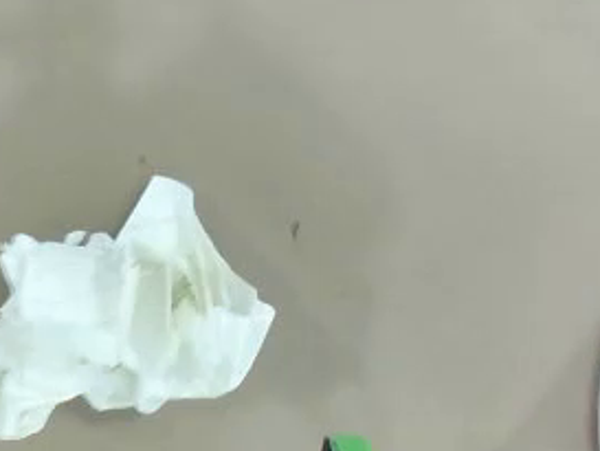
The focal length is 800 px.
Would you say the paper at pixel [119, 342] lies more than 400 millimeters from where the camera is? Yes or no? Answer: No
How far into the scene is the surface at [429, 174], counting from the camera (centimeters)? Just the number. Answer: 21.2
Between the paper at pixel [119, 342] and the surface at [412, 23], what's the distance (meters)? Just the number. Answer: 0.108
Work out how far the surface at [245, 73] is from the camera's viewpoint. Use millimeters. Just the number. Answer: 192
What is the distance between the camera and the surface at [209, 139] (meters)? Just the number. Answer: 0.194
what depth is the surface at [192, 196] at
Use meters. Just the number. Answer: 0.192
